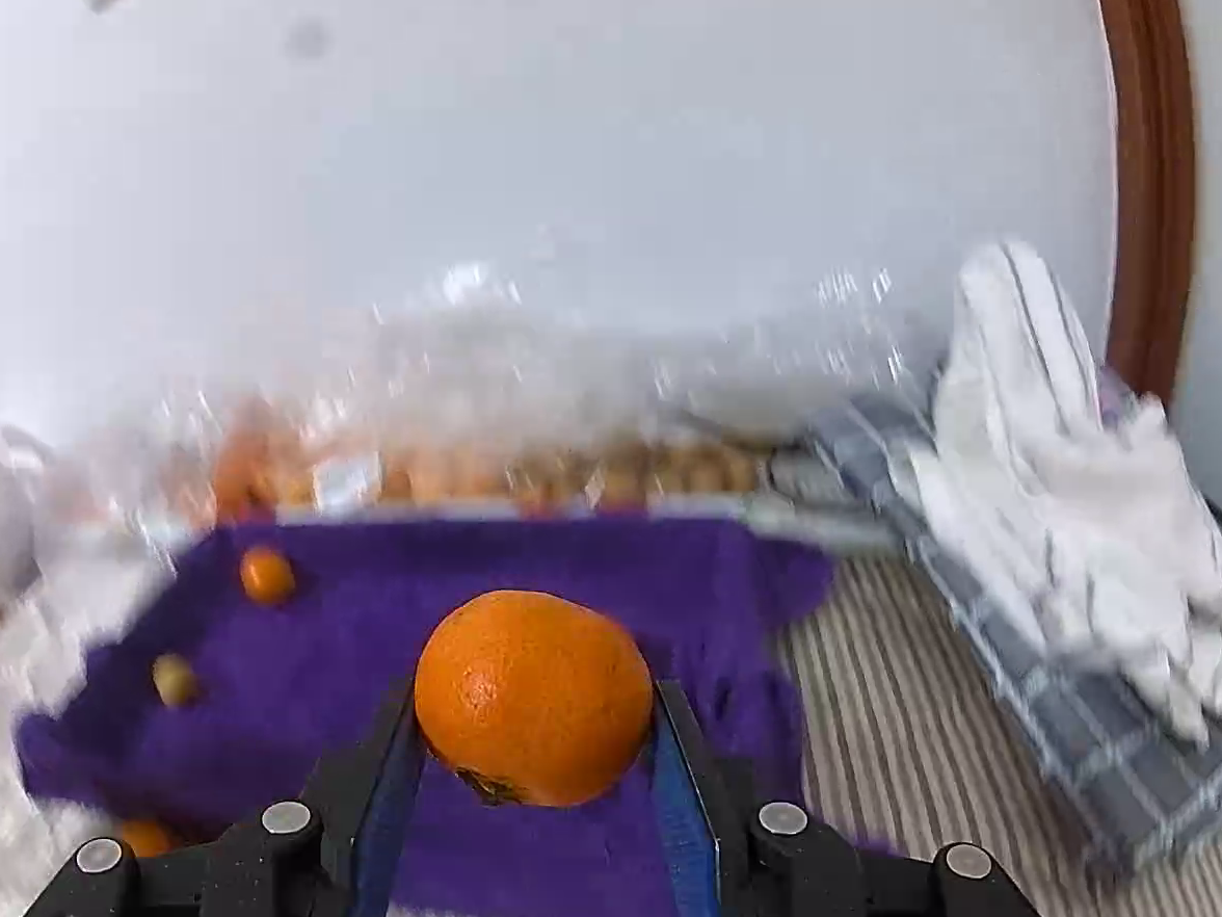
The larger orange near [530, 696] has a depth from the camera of 4 in.
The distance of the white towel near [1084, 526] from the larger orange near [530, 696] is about 10 in.
